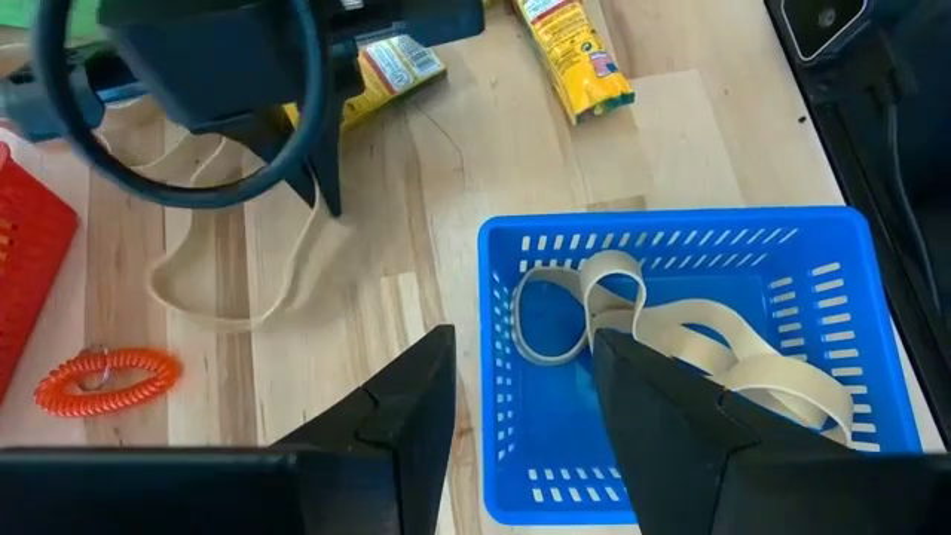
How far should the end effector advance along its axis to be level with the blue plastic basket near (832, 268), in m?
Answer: 0.089 metres
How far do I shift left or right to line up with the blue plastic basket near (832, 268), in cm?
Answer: right: 13.6 centimetres
